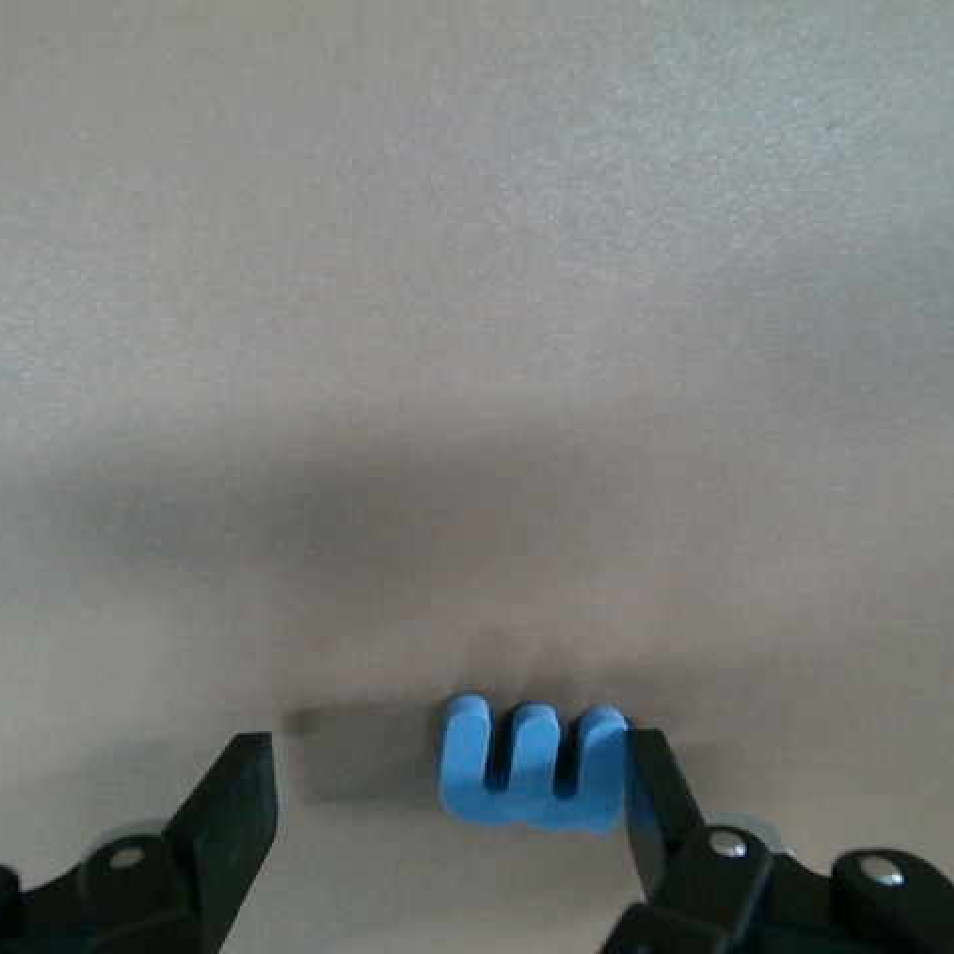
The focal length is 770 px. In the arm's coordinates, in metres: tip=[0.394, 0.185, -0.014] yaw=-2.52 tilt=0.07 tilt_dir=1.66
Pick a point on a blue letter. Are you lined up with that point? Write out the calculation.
Blue letter: pixel (533, 764)
Spot straight below the gripper: (448, 760)
Error right in the image ≈ 0.018 m
Error up in the image ≈ 0.007 m
Image right, in the arm's axes = (cos(yaw), sin(yaw)) = (cos(-2.52), sin(-2.52)) = (-0.813, -0.582)
Image up, in the arm's axes = (-sin(yaw), cos(yaw)) = (0.582, -0.813)
Move = error right × image right + error up × image up = 0.018 × (-0.813, -0.582) + 0.007 × (0.582, -0.813) = (-0.011, -0.016) m
Goal = tip + move = (0.394, 0.185) + (-0.011, -0.016) = (0.383, 0.169) m
Length of the move = √((-0.011)² + (-0.016)²) = 0.019 m
Lined up (within 0.02 m)? 0.019 < 0.02, so yes
